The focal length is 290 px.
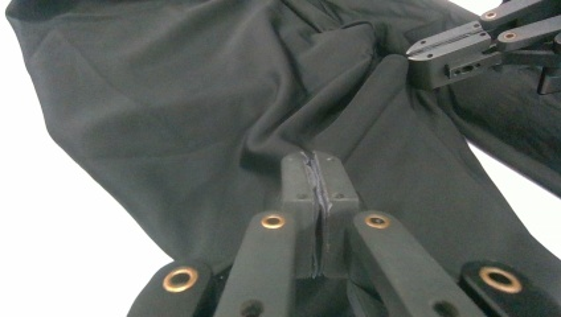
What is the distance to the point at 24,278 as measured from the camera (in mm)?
100

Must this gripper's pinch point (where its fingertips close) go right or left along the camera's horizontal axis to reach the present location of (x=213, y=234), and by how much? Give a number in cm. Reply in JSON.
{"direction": "left", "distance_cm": 3.3}

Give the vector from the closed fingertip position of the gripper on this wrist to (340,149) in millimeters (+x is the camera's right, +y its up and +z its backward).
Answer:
(22, 12, -36)

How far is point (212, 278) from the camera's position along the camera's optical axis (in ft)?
0.190

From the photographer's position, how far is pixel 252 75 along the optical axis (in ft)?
0.572

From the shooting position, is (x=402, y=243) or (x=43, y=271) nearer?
(x=402, y=243)

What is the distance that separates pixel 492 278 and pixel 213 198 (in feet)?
0.288

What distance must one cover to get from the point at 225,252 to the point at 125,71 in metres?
0.123

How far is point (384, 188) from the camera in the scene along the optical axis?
153 mm

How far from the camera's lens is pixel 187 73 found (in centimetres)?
17.1

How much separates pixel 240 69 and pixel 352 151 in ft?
0.279

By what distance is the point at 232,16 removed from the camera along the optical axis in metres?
0.213

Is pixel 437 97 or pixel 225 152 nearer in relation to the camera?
pixel 225 152

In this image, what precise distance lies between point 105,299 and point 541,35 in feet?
0.728

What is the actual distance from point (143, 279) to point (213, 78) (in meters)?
0.113

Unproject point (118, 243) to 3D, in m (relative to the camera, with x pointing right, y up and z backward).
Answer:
(-0.064, -0.034, -0.113)

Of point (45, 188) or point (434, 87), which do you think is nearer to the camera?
point (45, 188)

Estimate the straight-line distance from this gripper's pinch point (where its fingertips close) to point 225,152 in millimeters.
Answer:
40

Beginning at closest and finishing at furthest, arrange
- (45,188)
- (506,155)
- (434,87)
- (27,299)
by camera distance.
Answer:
(27,299), (45,188), (434,87), (506,155)

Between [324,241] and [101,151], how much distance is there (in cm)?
11.3

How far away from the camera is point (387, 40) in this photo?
19.3cm

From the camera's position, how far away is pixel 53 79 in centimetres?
14.7

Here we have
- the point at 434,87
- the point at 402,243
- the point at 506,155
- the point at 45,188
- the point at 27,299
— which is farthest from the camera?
the point at 506,155

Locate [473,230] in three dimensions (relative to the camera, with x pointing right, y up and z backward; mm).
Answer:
(103, -39, -153)

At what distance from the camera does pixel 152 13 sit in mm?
194

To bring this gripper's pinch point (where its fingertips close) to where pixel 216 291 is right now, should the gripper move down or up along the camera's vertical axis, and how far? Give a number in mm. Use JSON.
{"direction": "down", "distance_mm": 20}

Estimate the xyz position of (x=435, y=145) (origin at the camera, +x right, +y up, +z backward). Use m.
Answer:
(0.097, 0.008, -0.179)
